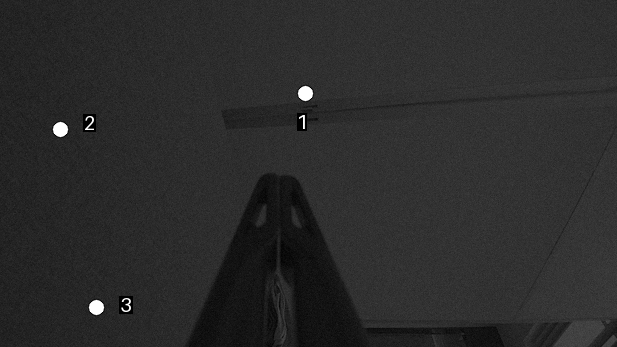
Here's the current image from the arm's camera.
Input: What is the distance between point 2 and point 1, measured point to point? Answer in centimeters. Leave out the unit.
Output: 64.9
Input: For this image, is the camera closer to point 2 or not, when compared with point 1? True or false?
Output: True.
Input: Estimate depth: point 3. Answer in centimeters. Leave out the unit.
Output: 17.9
